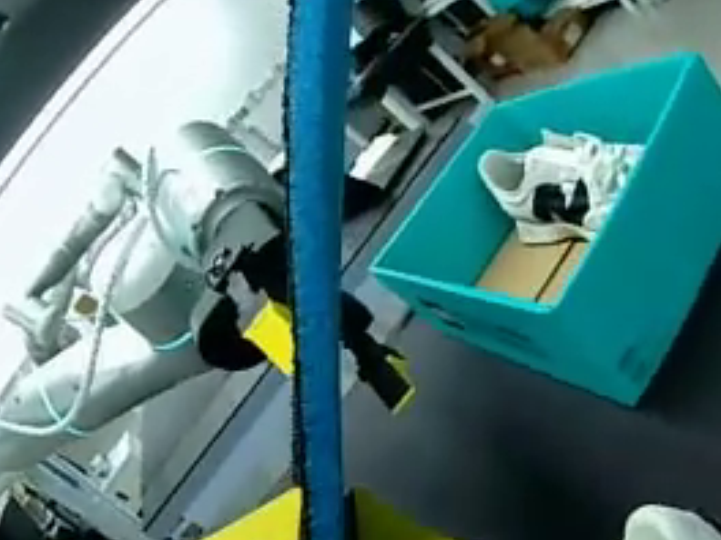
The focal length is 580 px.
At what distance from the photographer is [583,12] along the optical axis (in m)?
3.24

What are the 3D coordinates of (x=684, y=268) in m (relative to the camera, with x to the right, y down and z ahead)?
(0.282, -0.002, 0.444)

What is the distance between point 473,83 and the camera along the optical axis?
3672 millimetres

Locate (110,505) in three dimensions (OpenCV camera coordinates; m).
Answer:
(-0.939, 0.895, 1.895)

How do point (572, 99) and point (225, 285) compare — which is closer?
point (225, 285)

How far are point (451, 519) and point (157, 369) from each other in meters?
0.34

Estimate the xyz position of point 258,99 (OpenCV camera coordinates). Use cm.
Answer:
(-73.1, -123.8, 398.4)

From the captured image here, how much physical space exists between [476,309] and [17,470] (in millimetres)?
601

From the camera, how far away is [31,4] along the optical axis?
3.92 meters

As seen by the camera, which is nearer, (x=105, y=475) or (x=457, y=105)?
(x=105, y=475)

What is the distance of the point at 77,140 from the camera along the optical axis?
4.23 meters

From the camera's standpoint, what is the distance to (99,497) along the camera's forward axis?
1.89 m

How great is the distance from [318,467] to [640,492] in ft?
1.30

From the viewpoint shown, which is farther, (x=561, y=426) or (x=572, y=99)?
(x=572, y=99)

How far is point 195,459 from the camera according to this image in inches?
48.81

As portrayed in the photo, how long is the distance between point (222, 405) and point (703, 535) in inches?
48.54

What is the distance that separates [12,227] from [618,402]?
4803 millimetres

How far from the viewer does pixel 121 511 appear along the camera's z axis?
1.91 meters

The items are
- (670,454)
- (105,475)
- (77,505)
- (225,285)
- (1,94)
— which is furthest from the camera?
(1,94)

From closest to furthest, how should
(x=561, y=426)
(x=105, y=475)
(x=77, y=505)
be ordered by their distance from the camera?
(x=561, y=426)
(x=77, y=505)
(x=105, y=475)

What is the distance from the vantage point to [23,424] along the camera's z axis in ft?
1.95

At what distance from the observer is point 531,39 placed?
10.752 ft

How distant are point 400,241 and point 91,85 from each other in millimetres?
4412
